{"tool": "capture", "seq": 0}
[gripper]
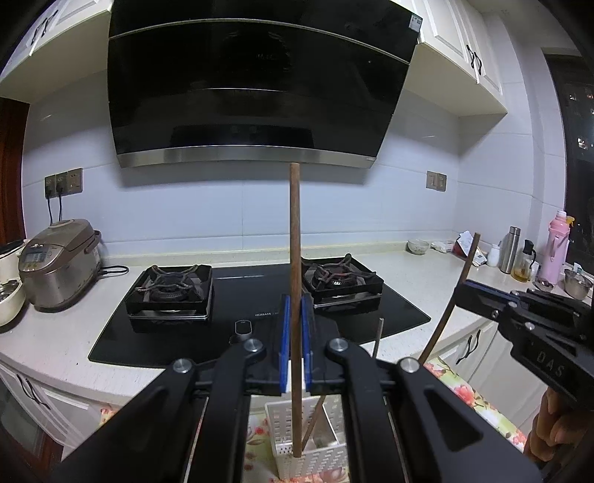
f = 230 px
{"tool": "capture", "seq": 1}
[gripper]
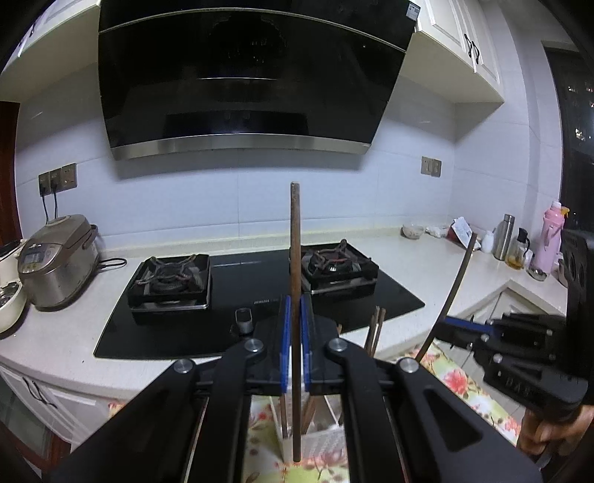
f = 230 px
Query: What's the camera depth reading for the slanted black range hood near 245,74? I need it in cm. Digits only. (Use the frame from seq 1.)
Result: 48.1
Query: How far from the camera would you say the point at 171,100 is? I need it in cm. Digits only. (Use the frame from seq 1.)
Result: 47.0
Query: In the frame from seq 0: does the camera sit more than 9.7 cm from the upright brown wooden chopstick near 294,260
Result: yes
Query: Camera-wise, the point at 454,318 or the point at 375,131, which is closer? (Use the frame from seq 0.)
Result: point at 454,318
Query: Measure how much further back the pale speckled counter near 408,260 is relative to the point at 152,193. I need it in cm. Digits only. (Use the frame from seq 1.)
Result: 10.6
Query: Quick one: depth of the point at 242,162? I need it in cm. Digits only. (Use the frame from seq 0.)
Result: 76.0
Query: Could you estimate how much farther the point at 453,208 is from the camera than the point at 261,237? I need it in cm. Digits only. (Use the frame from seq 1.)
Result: 27.8
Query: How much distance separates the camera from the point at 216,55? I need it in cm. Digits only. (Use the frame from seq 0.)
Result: 41.2
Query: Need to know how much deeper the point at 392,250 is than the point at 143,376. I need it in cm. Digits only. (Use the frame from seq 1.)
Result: 59.6
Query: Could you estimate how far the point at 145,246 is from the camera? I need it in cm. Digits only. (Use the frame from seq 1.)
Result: 74.5
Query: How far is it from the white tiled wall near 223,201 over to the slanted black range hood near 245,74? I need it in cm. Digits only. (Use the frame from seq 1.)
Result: 45.1
